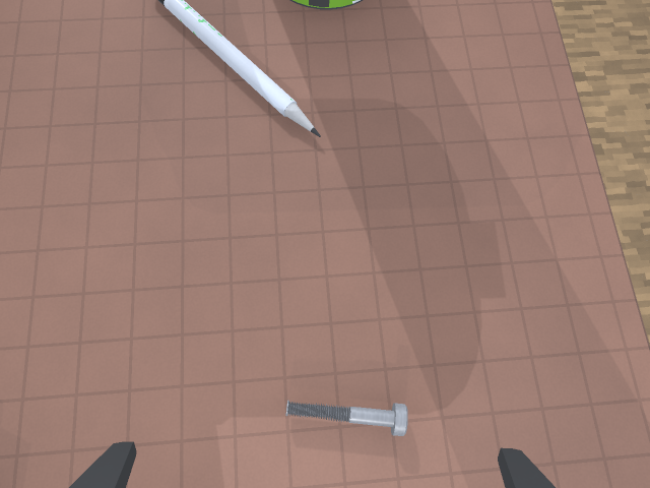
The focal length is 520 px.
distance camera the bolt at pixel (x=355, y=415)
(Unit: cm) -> 15.8 centimeters
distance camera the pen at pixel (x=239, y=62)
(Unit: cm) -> 19.9 centimeters
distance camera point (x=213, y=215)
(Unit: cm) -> 18.6 centimeters
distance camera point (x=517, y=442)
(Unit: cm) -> 16.4 centimeters
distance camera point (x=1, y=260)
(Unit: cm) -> 17.7 centimeters
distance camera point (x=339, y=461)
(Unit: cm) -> 16.0 centimeters
